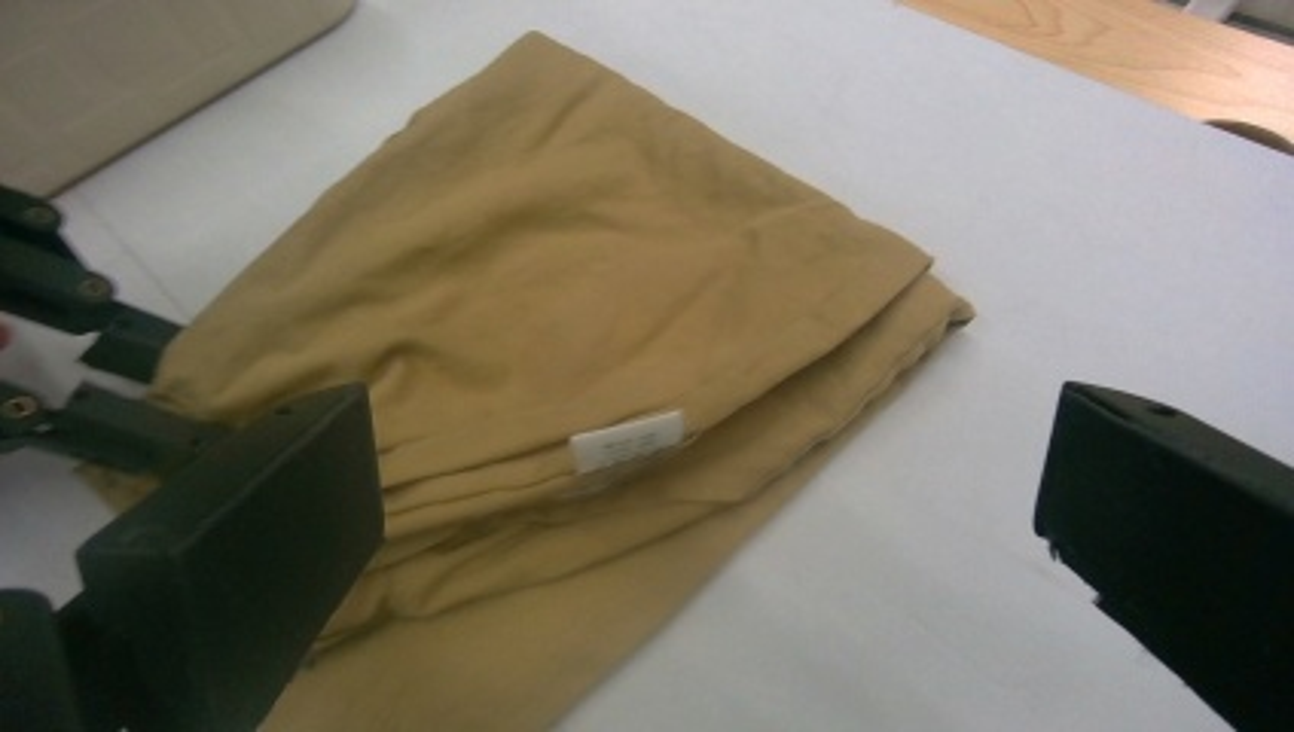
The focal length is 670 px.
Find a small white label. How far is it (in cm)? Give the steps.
Pixel: (633, 443)
Edge pixels: (571, 458), (686, 426)
Size in pixels = √((686 − 571)² + (458 − 426)²) = 119 px
True size ≈ 2.7 cm
Distance from the camera = focal length × true size / size in pixels = 670 × 2.7 / 119 = 15.2 cm
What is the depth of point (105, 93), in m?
0.257
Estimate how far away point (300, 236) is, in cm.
19.5
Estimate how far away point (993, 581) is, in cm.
17.2
